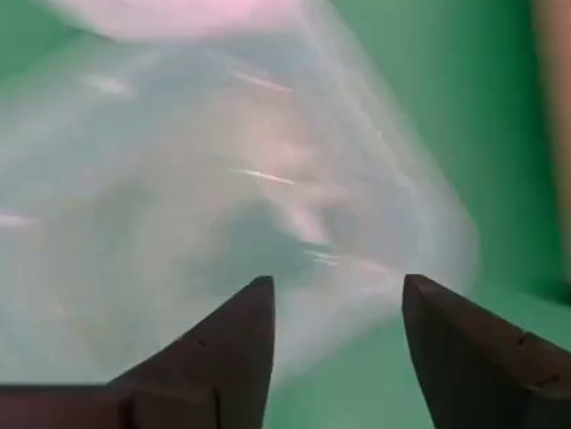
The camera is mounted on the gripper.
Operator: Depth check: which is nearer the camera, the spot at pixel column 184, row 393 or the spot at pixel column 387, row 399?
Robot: spot at pixel column 184, row 393
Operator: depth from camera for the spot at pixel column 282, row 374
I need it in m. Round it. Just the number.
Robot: 0.24
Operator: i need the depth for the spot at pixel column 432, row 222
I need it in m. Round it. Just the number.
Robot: 0.25
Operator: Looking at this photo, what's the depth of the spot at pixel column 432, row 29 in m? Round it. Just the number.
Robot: 0.26
